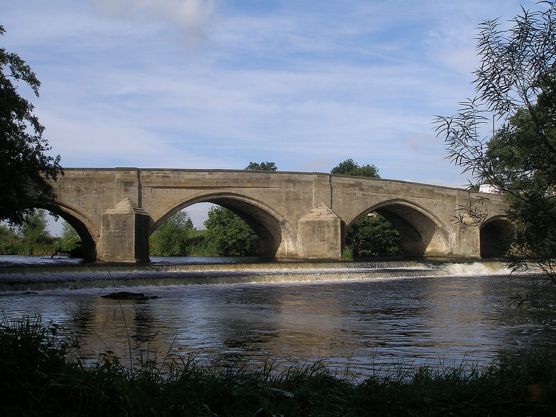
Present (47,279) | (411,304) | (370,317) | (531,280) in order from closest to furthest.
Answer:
1. (370,317)
2. (411,304)
3. (47,279)
4. (531,280)

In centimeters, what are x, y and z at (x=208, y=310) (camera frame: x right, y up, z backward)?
(-127, -188, -917)

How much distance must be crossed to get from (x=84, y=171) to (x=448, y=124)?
19.4 m

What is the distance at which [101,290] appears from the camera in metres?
12.4

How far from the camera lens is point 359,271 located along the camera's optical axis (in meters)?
19.6

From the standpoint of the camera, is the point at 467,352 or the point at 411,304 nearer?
the point at 467,352

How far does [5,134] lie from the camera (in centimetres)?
1202

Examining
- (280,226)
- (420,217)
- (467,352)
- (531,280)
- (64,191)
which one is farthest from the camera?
(420,217)

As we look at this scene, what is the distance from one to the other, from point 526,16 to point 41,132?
12.9m

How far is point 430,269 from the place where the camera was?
847 inches

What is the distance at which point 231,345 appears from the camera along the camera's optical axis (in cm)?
584

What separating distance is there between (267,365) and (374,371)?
115cm

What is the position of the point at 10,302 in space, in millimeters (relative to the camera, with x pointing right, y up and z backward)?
(-5186, -1833, -9680)

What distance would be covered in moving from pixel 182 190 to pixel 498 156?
19273 millimetres

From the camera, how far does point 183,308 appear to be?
9.47 meters

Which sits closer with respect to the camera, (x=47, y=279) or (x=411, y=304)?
(x=411, y=304)

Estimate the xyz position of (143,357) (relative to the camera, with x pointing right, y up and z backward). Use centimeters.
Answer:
(-132, -147, -492)

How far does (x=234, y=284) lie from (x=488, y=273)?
41.6 ft

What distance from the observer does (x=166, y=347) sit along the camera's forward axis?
5523mm

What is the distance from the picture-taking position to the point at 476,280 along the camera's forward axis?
1800 centimetres

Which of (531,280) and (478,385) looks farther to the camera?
(531,280)

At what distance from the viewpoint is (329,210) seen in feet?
83.5

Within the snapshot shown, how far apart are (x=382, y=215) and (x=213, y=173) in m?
15.9
